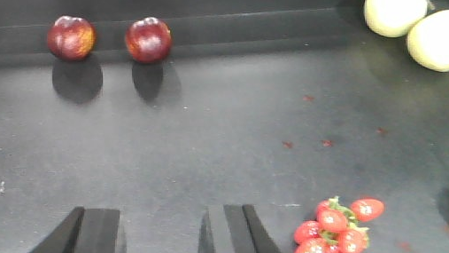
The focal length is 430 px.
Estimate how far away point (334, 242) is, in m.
0.387
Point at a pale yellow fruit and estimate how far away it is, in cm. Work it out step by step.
Pixel: (432, 40)
Edge pixels: (432, 14), (432, 69)
Size in the image = 69 − 14 = 55 px
Physical size ≈ 7.5 cm
Depth = focal length × physical size / size in the image = 430 × 7.5 / 55 = 58.6 cm
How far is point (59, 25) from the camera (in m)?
0.589
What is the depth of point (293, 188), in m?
0.481
